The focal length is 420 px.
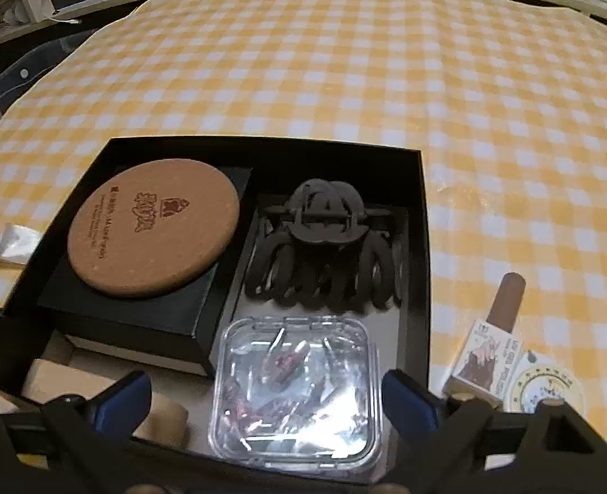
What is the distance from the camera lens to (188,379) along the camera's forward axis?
8.15 inches

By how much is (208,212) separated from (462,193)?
18.4cm

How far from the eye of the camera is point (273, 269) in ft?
0.741

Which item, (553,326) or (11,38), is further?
(11,38)

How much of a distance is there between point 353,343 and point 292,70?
299mm

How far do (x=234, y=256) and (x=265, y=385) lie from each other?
0.073 m

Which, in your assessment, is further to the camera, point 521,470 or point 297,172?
point 297,172

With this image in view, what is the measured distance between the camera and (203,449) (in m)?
0.183

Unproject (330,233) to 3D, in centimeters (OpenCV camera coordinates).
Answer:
(1.3, -0.7, 21.0)

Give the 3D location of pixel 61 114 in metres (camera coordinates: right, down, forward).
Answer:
(-0.260, -0.150, 0.382)

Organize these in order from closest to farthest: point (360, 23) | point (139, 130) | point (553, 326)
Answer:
point (553, 326)
point (139, 130)
point (360, 23)

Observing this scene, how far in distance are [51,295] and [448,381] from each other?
210 mm

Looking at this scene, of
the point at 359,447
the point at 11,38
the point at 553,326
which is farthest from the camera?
the point at 11,38

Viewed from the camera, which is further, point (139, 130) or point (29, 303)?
point (139, 130)

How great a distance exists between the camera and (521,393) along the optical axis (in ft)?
0.592

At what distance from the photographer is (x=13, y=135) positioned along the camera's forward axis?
0.369 metres

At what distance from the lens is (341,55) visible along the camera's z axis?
1.317ft

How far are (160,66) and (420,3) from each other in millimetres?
335

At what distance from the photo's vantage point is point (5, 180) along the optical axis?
1.070 ft

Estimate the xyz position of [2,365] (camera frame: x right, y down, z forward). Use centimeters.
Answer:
(-14.3, 5.5, 15.5)

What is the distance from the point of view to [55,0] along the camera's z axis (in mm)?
669

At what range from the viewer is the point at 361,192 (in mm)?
242
